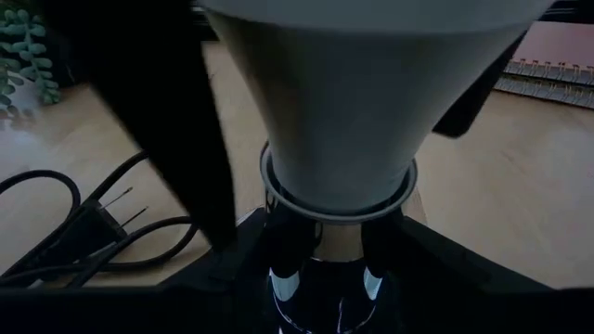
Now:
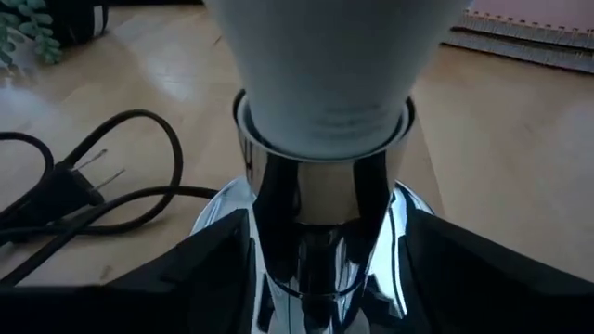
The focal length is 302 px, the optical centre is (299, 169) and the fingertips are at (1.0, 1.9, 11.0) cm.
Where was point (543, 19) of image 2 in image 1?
[543, 57]
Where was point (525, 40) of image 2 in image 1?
[525, 76]
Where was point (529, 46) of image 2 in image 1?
[531, 82]
